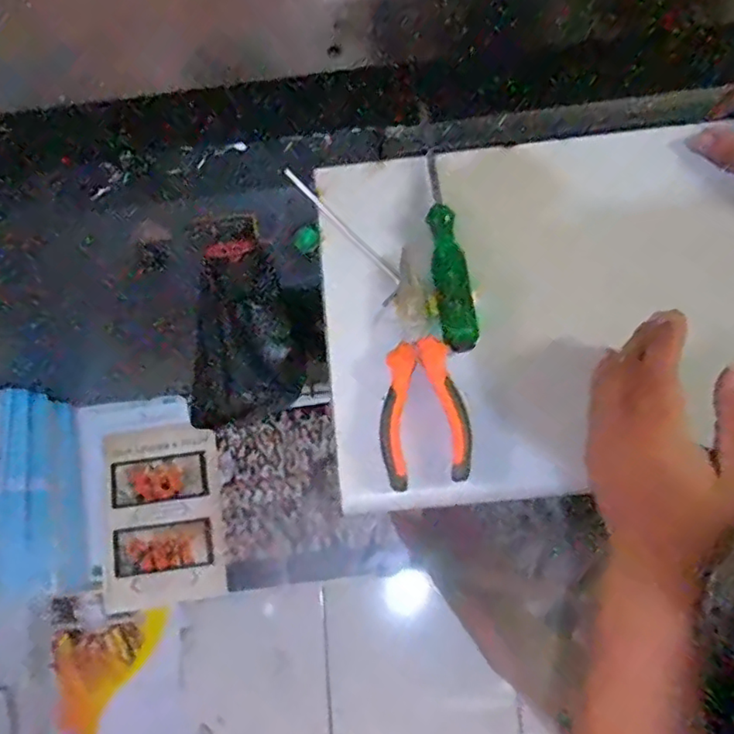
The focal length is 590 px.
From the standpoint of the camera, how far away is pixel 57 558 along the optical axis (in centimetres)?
95.4

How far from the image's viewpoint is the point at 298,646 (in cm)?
99.9

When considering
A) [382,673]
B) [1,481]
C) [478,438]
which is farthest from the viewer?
[382,673]

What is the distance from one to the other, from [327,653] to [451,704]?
0.219 m

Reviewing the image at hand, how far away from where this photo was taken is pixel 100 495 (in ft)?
3.425

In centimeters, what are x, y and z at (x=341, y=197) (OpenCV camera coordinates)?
(-1.8, -12.3, 42.4)

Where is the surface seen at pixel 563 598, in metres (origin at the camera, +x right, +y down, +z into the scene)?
(0.149, 0.175, 0.445)

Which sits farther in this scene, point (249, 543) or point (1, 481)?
point (249, 543)

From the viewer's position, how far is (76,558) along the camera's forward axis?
1.015 metres

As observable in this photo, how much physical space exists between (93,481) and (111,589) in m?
0.189

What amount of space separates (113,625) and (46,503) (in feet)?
0.796

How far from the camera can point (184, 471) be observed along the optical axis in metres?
1.046

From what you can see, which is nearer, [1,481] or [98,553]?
[1,481]

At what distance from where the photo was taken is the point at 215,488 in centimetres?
104.2

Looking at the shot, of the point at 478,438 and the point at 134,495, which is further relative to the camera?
the point at 134,495

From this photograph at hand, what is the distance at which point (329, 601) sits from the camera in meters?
1.003

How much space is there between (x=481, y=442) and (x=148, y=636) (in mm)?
875

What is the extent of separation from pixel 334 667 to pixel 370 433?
29.55 inches

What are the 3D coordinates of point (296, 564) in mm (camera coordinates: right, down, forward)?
(-121, 341, 1014)

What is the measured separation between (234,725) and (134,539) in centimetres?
35.6

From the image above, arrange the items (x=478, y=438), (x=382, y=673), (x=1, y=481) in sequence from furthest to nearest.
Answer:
(x=382, y=673)
(x=1, y=481)
(x=478, y=438)

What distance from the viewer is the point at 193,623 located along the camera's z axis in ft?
3.330

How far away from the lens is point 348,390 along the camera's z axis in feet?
1.314
